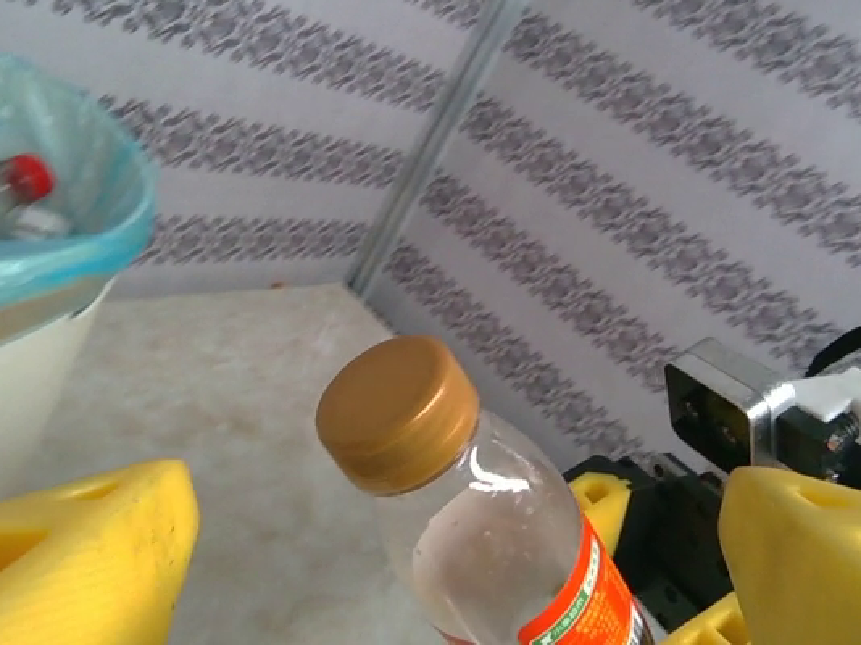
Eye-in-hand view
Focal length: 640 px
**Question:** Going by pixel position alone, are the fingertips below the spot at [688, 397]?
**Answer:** Yes.

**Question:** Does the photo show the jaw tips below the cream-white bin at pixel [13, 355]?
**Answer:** Yes.

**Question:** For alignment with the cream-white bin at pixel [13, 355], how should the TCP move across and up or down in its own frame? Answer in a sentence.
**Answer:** The in-plane displacement from the gripper axis to the cream-white bin at pixel [13, 355] amounts to 21.0 centimeters to the left and 9.7 centimeters down.

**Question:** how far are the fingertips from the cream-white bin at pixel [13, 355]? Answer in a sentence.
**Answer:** From the end effector fingertips to the cream-white bin at pixel [13, 355] it is 29.0 centimeters.

